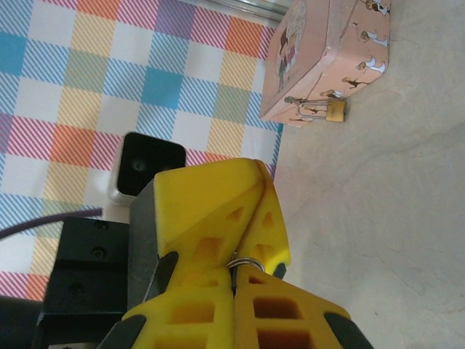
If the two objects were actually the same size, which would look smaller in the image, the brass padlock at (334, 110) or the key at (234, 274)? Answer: the brass padlock
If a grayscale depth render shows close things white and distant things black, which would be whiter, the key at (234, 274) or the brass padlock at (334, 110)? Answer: the key
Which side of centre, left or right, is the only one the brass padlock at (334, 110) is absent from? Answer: left
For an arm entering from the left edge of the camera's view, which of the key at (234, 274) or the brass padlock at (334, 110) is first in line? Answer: the key
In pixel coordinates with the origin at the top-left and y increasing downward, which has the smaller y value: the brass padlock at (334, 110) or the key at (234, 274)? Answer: the brass padlock
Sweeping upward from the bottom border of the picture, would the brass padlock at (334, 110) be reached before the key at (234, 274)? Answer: no
